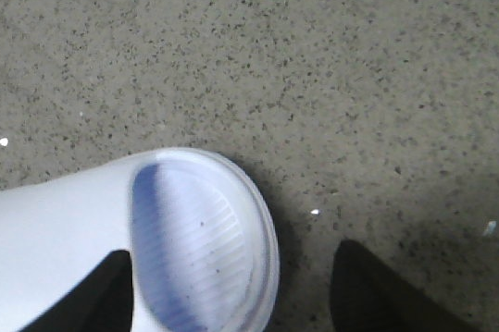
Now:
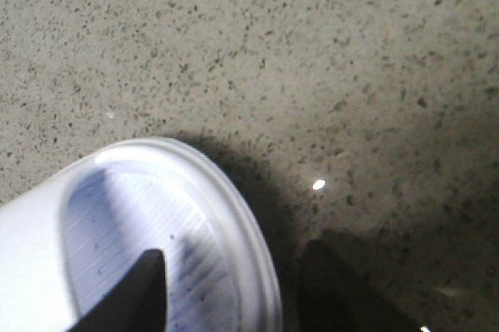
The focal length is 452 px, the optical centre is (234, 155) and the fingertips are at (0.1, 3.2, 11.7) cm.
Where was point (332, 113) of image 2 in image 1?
[335, 163]
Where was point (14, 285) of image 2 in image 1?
[89, 226]
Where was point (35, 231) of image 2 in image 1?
[109, 193]
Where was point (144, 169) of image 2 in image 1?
[193, 170]
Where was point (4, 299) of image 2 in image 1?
[80, 234]
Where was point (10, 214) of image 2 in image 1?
[87, 177]
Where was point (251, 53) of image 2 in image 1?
[284, 108]
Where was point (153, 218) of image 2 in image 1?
[189, 207]
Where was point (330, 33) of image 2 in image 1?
[344, 108]
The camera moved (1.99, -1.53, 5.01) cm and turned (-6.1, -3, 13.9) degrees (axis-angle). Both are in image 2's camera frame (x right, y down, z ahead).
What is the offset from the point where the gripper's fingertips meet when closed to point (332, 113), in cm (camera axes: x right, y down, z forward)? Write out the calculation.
Match in image 1: (335, 163)
Lens distortion: small
Corrected for the turn = (335, 163) rotated by (6.1, 3, -13.9) degrees = (354, 87)
Parallax in y = 87 - 113 = -26 px
Pixels from centre = 87 - 155 = -68 px
Depth = (focal length * move down - pixels from centre * move ahead) / parallax = (452 * (-1.53) - (-68) * 5.01) / (-26) = (-691.56 - (-340.68)) / (-26) = -350.88 / (-26) = 13.5 cm
Right of the camera = (x - centre x) * depth / focal length = (332 - 234) * 13.5 / 452 = 2.9 cm
Down from the camera = (y - centre y) * depth / focal length = (113 - 155) * 13.5 / 452 = -1.3 cm
From the fingertips = (right, down, depth) - fingertips = (2.9, -1.3, 13.5) - (0.1, 3.2, 11.7) = (2.8, -4.5, 1.8) cm
Between the fingers? no
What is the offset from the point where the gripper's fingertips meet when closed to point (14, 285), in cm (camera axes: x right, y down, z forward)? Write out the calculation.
Match in image 1: (89, 226)
Lens distortion: small
Corrected for the turn = (89, 226) rotated by (6.1, 3, -13.9) degrees = (131, 206)
Parallax in x = 131 - 14 = 117 px
Pixels from centre = 131 - 234 = -103 px
Depth = (focal length * move right - pixels from centre * move ahead) / parallax = (452 * 1.99 - (-103) * 5.01) / 117 = (899.48 - (-516.03)) / 117 = 1415.51 / 117 = 12.1 cm
Right of the camera = (x - centre x) * depth / focal length = (14 - 234) * 12.1 / 452 = -5.9 cm
Down from the camera = (y - centre y) * depth / focal length = (285 - 155) * 12.1 / 452 = 3.5 cm
From the fingertips = (right, down, depth) - fingertips = (-5.9, 3.5, 12.1) - (0.1, 3.2, 11.7) = (-6.0, 0.3, 0.4) cm
Between the fingers? no
